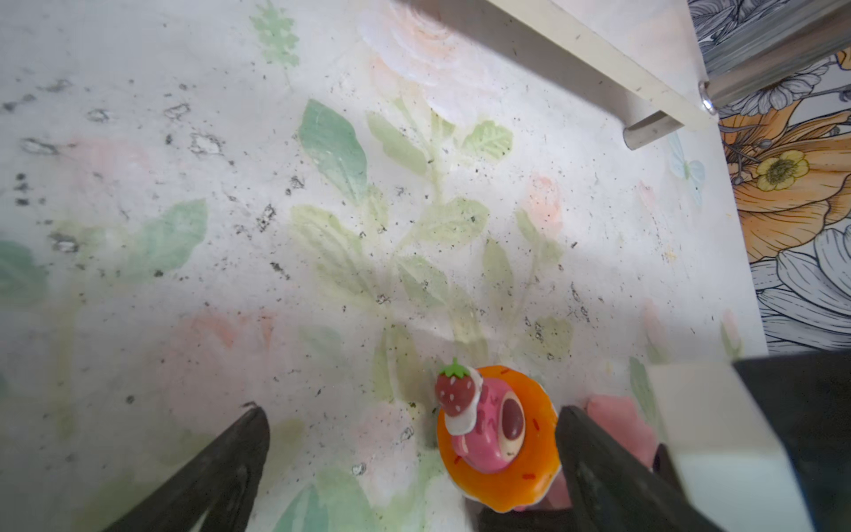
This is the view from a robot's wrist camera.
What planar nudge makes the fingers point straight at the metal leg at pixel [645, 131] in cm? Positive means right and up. (24.1, 5.7)
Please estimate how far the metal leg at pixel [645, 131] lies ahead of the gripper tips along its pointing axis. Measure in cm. 26.3
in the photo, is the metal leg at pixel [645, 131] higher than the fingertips yes
